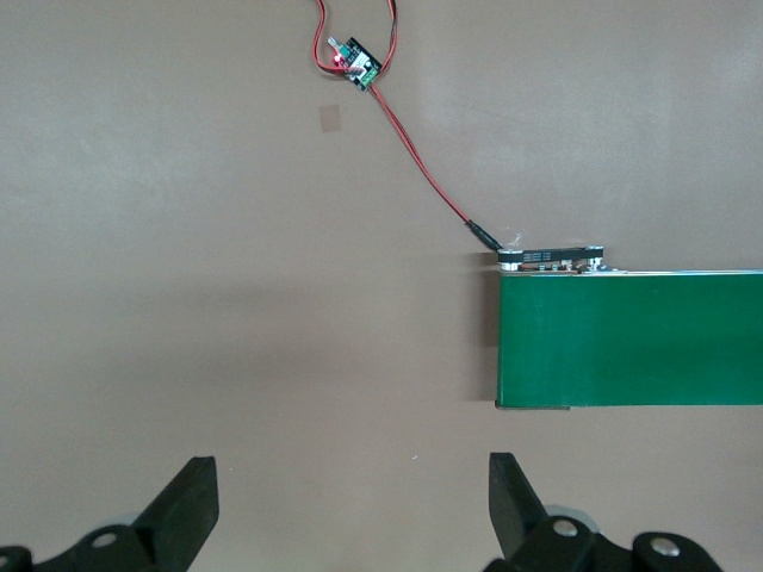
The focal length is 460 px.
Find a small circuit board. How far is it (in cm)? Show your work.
Location: (353, 56)
Edges: (331, 38), (373, 80)
Apparent size = √((373 − 331)² + (80 − 38)²) = 59 px
Physical size ≈ 6.7 cm
Depth = focal length × physical size / apparent size = 460 × 6.7 / 59 = 52.2 cm
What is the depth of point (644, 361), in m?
0.50
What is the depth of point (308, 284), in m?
0.57
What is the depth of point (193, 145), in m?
0.54
